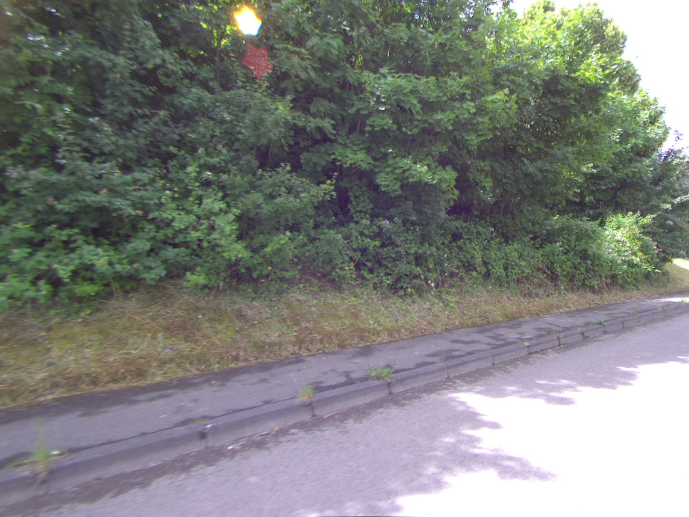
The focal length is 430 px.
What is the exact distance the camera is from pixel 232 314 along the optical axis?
19.2 ft

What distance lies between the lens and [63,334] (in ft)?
15.7

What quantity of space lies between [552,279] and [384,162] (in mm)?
6645

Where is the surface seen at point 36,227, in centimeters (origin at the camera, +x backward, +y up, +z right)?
(-539, 36, -373)

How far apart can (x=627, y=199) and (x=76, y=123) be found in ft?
59.2

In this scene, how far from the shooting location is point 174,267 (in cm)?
602

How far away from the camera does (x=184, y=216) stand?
222 inches

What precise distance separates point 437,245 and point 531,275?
334cm

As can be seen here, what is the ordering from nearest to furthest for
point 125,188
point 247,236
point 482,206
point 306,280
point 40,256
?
1. point 40,256
2. point 125,188
3. point 247,236
4. point 306,280
5. point 482,206

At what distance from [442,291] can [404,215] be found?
6.36 feet

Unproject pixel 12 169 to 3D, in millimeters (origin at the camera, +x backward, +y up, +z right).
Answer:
(-5136, 989, -3823)

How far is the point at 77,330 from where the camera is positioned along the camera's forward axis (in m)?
4.90

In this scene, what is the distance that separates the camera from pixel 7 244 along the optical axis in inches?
202

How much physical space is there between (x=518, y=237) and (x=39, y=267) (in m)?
11.0

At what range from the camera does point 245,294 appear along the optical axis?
633cm

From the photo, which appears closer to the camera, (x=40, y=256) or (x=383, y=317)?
(x=40, y=256)

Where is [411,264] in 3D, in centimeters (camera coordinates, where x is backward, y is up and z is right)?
(-825, -12, 130)

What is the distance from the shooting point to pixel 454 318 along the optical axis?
8017 millimetres

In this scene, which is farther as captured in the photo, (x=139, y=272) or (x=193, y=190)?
(x=193, y=190)

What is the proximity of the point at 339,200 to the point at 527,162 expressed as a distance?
5012 mm

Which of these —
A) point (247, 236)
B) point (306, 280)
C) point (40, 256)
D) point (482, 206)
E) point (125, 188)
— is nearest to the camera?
point (40, 256)

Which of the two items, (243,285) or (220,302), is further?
(243,285)

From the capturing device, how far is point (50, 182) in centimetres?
492
